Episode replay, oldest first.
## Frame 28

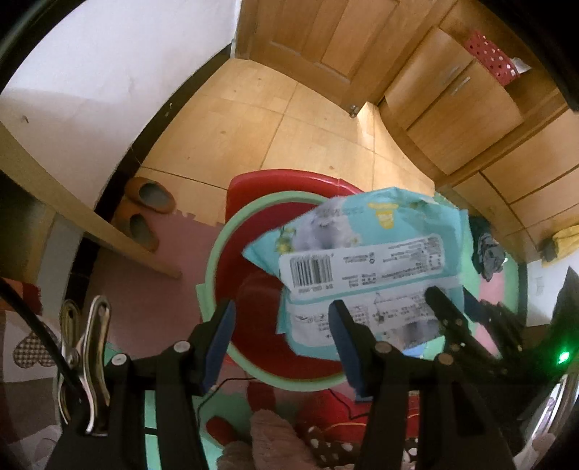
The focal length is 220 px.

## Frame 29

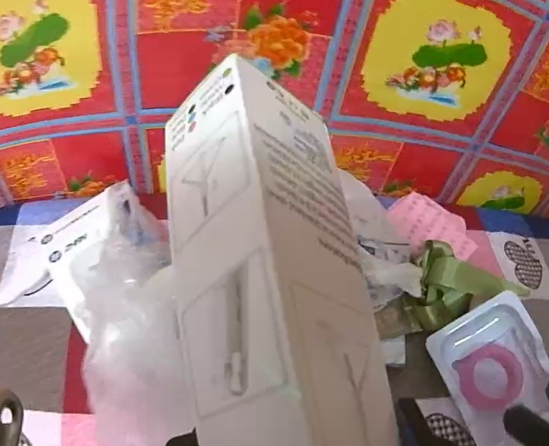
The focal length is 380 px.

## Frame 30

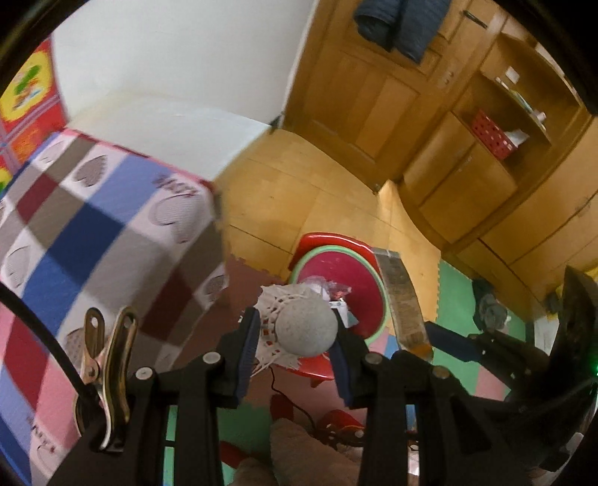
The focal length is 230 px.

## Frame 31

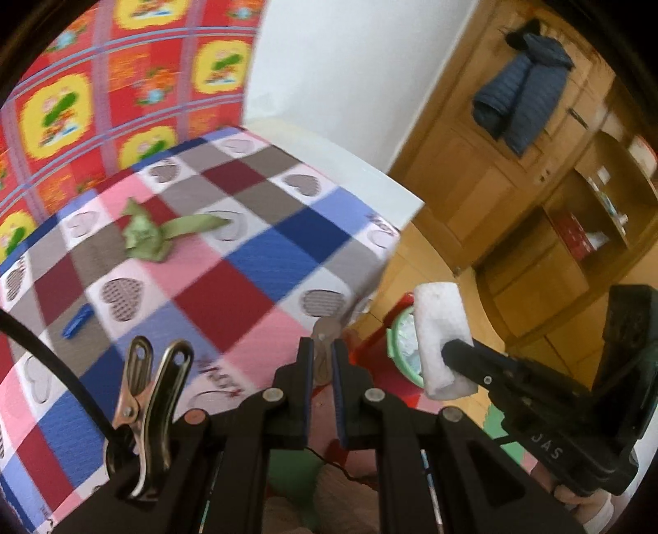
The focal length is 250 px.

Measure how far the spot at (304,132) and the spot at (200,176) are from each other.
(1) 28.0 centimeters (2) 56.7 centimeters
(1) 28.0 centimeters
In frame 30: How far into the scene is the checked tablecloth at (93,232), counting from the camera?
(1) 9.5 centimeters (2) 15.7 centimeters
(2) 15.7 centimeters
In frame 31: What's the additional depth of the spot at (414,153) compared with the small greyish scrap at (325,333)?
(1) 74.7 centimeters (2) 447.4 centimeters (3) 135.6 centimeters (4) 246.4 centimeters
(3) 135.6 centimeters
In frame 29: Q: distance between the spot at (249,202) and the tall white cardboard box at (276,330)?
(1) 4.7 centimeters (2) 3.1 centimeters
(2) 3.1 centimeters
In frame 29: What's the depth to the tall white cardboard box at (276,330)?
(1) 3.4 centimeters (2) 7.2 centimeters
(2) 7.2 centimeters
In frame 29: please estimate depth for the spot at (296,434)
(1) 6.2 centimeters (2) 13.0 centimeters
(1) 6.2 centimeters
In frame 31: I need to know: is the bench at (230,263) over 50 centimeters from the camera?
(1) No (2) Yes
(1) No
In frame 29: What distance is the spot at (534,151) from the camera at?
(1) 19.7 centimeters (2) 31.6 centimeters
(2) 31.6 centimeters
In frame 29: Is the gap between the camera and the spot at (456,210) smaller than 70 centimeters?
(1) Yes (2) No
(1) Yes
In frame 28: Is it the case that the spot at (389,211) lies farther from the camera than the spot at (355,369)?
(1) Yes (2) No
(1) Yes
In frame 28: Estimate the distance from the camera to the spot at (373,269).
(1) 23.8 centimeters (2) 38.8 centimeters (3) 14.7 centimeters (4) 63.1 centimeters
(3) 14.7 centimeters
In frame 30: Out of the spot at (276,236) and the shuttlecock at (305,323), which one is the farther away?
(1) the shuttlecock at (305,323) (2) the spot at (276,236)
(2) the spot at (276,236)
